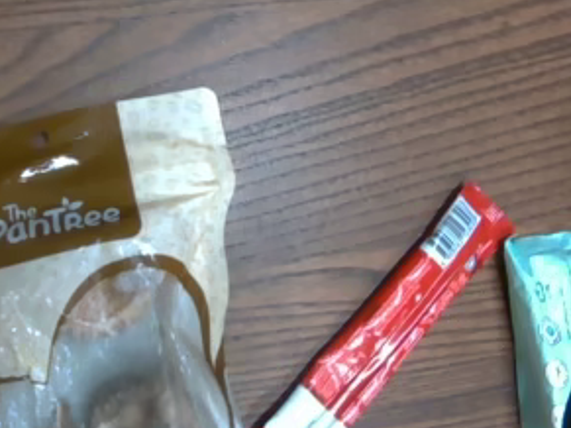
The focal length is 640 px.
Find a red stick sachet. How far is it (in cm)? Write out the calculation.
Pixel: (360, 358)
Opposite edges: (357, 311), (407, 352)
Apparent size = sqrt((407 - 357)^2 + (352 - 311)^2) = 65 px
Actual size: about 2.9 cm
Depth = focal length * actual size / apparent size = 640 * 2.9 / 65 = 28.6 cm
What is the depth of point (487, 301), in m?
0.308
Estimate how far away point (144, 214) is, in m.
0.263
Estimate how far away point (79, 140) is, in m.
0.275
